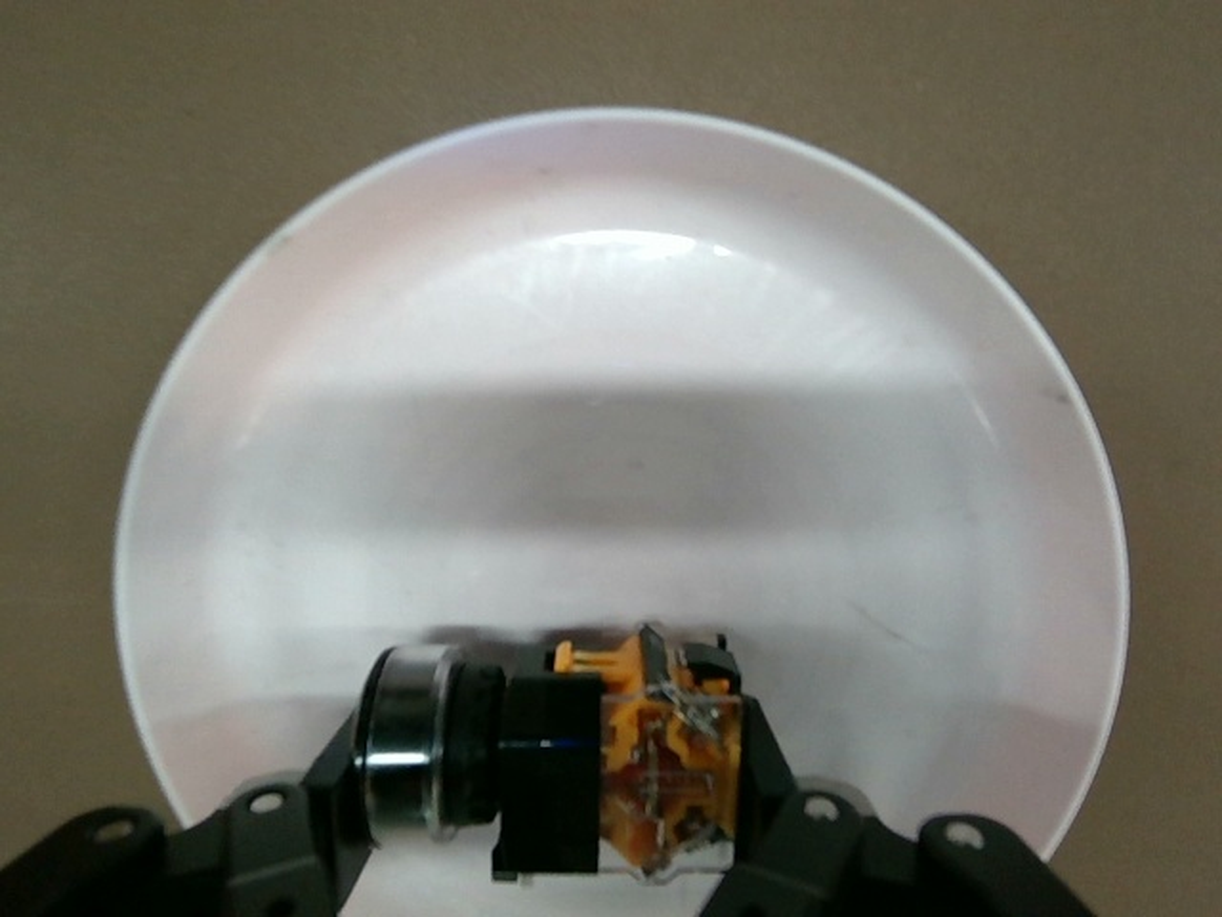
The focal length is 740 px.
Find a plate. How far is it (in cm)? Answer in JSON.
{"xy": [596, 367], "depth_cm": 14.3}
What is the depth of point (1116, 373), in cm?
14.1
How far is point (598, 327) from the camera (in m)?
0.142
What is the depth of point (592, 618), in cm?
15.3
